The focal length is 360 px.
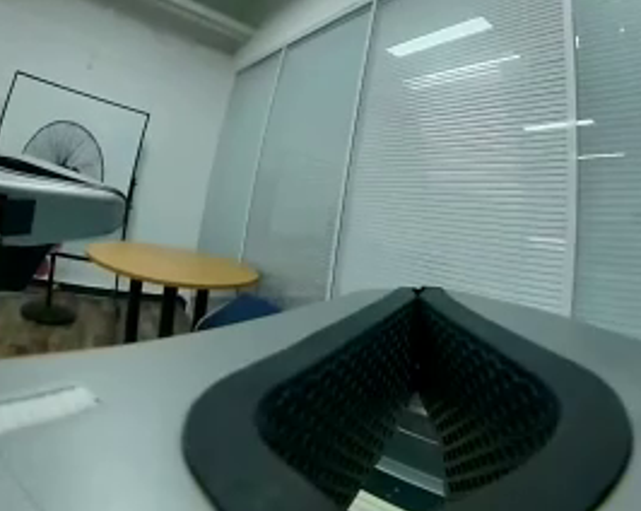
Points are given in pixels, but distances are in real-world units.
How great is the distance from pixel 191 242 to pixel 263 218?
136.2 centimetres

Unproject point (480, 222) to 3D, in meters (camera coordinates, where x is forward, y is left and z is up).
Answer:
(1.108, -0.509, 0.083)

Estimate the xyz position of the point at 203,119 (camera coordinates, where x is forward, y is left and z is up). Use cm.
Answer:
(333.9, 115.7, 120.8)

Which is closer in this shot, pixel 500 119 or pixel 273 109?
pixel 500 119

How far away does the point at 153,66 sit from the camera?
306.1 cm

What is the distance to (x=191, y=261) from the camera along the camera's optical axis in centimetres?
230.4

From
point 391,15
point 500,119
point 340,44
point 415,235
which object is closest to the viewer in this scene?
point 500,119

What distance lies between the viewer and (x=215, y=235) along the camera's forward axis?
3085mm

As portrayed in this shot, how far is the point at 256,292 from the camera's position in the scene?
2400mm

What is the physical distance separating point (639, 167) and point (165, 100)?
3569 millimetres

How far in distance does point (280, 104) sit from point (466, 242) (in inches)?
68.98

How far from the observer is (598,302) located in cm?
80.9

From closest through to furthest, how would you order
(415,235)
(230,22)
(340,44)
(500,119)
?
(500,119) < (415,235) < (340,44) < (230,22)

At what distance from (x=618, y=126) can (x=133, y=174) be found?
338.7 cm

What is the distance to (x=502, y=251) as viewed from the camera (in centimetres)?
104.7

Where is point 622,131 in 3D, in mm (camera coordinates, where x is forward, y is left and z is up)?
(703, -791, 271)

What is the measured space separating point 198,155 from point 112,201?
342.6cm

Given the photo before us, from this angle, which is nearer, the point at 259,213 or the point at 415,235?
the point at 415,235

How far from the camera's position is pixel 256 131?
265.5 cm

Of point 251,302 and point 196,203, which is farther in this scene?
point 196,203

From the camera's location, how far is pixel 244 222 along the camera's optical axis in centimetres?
263.2

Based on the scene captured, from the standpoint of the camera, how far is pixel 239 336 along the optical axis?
90 millimetres

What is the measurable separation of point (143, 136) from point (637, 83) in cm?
346.1
